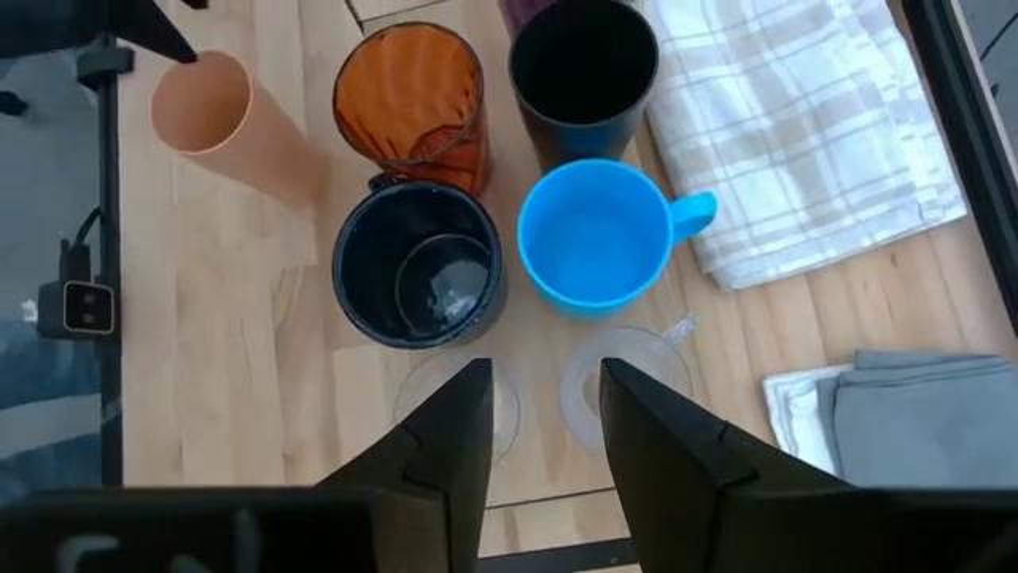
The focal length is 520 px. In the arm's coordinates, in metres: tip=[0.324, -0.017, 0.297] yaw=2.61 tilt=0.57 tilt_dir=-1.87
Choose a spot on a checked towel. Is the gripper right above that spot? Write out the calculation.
Checked towel: at (796, 129)
Where the gripper would land: (572, 390)
Gap right in the picture: about 0.171 m
Gap up in the picture: about 0.193 m
Picture right, in the arm's axes = (cos(yaw), sin(yaw)) = (cos(2.61), sin(2.61)) = (-0.862, 0.507)
Picture up, in the arm's axes = (-sin(yaw), cos(yaw)) = (-0.507, -0.862)
Move = gap right * picture right + gap up * picture up = 0.171 * (-0.862, 0.507) + 0.193 * (-0.507, -0.862) = (-0.245, -0.080) m
Target = tip + move = (0.324, -0.017) + (-0.245, -0.080) = (0.079, -0.097) m
Length of the move = sqrt((-0.245)^2 + (-0.080)^2) = 0.258 m
Lined up (within 0.02 m)? 0.258 >= 0.02, so no
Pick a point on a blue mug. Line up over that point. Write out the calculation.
Blue mug: at (597, 239)
Where the gripper would land: (572, 390)
Gap right in the picture: about 0.020 m
Gap up in the picture: about 0.106 m
Picture right, in the arm's axes = (cos(yaw), sin(yaw)) = (cos(2.61), sin(2.61)) = (-0.862, 0.507)
Picture up, in the arm's axes = (-sin(yaw), cos(yaw)) = (-0.507, -0.862)
Move = gap right * picture right + gap up * picture up = 0.020 * (-0.862, 0.507) + 0.106 * (-0.507, -0.862) = (-0.071, -0.081) m
Target = tip + move = (0.324, -0.017) + (-0.071, -0.081) = (0.253, -0.098) m
Length of the move = sqrt((-0.071)^2 + (-0.081)^2) = 0.108 m
Lined up already (within 0.02 m)? 0.108 >= 0.02, so no
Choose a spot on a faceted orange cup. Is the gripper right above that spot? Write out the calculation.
Faceted orange cup: at (411, 104)
Where the gripper would land: (572, 390)
Gap right in the picture: about -0.103 m
Gap up in the picture: about 0.187 m
Picture right, in the arm's axes = (cos(yaw), sin(yaw)) = (cos(2.61), sin(2.61)) = (-0.862, 0.507)
Picture up, in the arm's axes = (-sin(yaw), cos(yaw)) = (-0.507, -0.862)
Move = gap right * picture right + gap up * picture up = -0.103 * (-0.862, 0.507) + 0.187 * (-0.507, -0.862) = (-0.006, -0.213) m
Target = tip + move = (0.324, -0.017) + (-0.006, -0.213) = (0.318, -0.230) m
Length of the move = sqrt((-0.006)^2 + (-0.213)^2) = 0.213 m
Lined up (within 0.02 m)? 0.213 >= 0.02, so no
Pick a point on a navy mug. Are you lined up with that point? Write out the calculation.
Navy mug: at (417, 261)
Where the gripper would land: (572, 390)
Gap right in the picture: about -0.114 m
Gap up in the picture: about 0.094 m
Picture right, in the arm's axes = (cos(yaw), sin(yaw)) = (cos(2.61), sin(2.61)) = (-0.862, 0.507)
Picture up, in the arm's axes = (-sin(yaw), cos(yaw)) = (-0.507, -0.862)
Move = gap right * picture right + gap up * picture up = -0.114 * (-0.862, 0.507) + 0.094 * (-0.507, -0.862) = (0.051, -0.139) m
Target = tip + move = (0.324, -0.017) + (0.051, -0.139) = (0.375, -0.156) m
Length of the move = sqrt(0.051^2 + (-0.139)^2) = 0.148 m
Lined up (within 0.02 m)? 0.148 >= 0.02, so no
